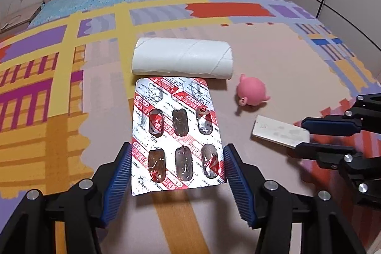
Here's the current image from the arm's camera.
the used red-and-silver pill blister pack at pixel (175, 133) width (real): 6 centimeters
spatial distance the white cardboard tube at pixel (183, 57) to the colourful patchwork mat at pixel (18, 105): 20 centimeters
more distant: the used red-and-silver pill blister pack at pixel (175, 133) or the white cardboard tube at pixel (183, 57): the white cardboard tube
